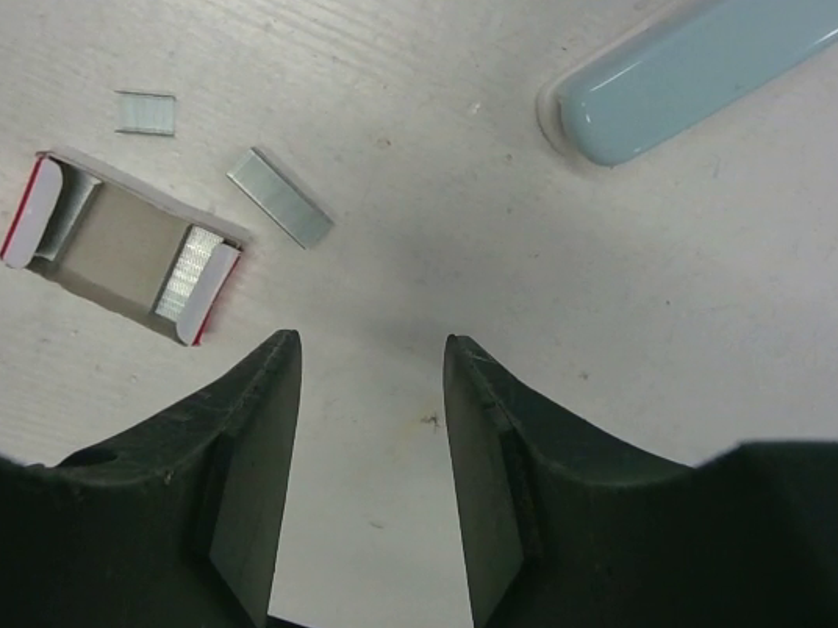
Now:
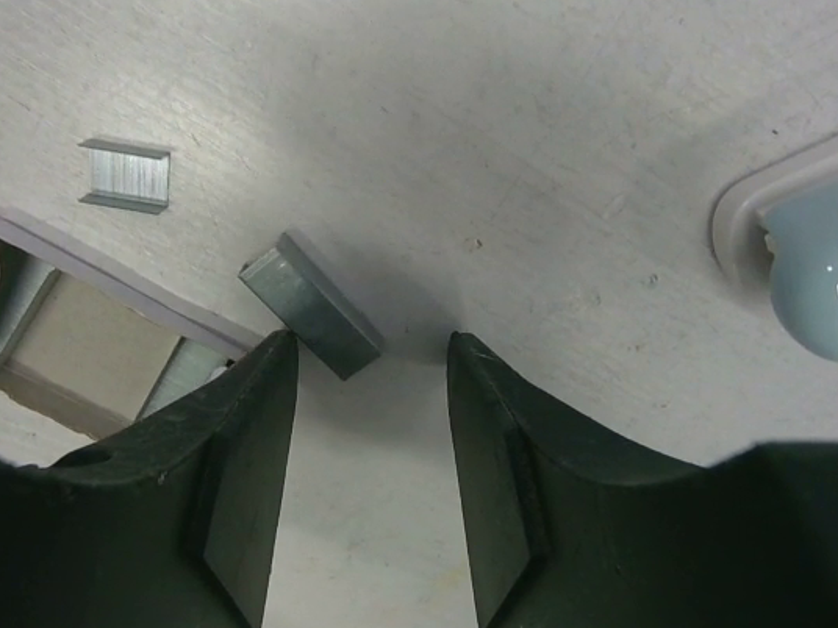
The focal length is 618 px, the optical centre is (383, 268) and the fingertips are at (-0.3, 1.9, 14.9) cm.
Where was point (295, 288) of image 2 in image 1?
[266, 180]
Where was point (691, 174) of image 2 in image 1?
[518, 81]
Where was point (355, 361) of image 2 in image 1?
[315, 232]
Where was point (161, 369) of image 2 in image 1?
[172, 260]
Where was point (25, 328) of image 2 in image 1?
[73, 236]
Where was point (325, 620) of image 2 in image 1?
[313, 483]
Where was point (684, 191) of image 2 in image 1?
[515, 93]
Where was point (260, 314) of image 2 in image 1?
[243, 205]
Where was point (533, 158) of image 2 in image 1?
[414, 80]
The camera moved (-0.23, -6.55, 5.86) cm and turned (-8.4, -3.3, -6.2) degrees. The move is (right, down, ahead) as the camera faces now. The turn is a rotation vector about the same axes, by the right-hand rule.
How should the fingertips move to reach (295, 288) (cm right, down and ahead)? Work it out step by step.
Same point in image 1: (266, 180)
Lens distortion: small
Corrected for the turn = (266, 180) rotated by (8.4, 3.3, 6.2) degrees = (315, 76)
Disparity in y = 76 − 288 = -212 px
Pixels from centre = 76 − 268 = -192 px
Depth = (focal length × move down − pixels from centre × move ahead) ÷ disparity = (618 × (-6.55) − (-192) × 5.86) ÷ (-212) = (-4047.9 − (-1125.12)) ÷ (-212) = -2922.78 ÷ (-212) = 13.8 cm
Right of the camera = (x − centre x) × depth ÷ focal length = (295 − 383) × 13.8 ÷ 618 = -2.0 cm
Down from the camera = (y − centre y) × depth ÷ focal length = (288 − 268) × 13.8 ÷ 618 = 0.4 cm
From the fingertips = (right, down, depth) − fingertips = (-2.0, 0.4, 13.8) − (-0.3, 1.9, 14.9) = (-1.7, -1.5, -1.1) cm
If I closed now, would that point be between the fingertips? maybe
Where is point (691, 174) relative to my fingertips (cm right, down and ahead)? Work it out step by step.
Same point in image 1: (518, 81)
Lens distortion: small
Corrected for the turn = (518, 81) rotated by (8.4, 3.3, 6.2) degrees = (591, -8)
Disparity in y = -8 − 174 = -182 px
Pixels from centre = -8 − 268 = -276 px
Depth = (focal length × move down − pixels from centre × move ahead) ÷ disparity = (618 × (-6.55) − (-276) × 5.86) ÷ (-182) = (-4047.9 − (-1617.36)) ÷ (-182) = -2430.54 ÷ (-182) = 13.4 cm
Right of the camera = (x − centre x) × depth ÷ focal length = (691 − 383) × 13.4 ÷ 618 = 6.7 cm
Down from the camera = (y − centre y) × depth ÷ focal length = (174 − 268) × 13.4 ÷ 618 = -2.0 cm
From the fingertips = (right, down, depth) − fingertips = (6.7, -2.0, 13.4) − (-0.3, 1.9, 14.9) = (7.0, -3.9, -1.5) cm
If I closed now, would that point be between the fingertips? no
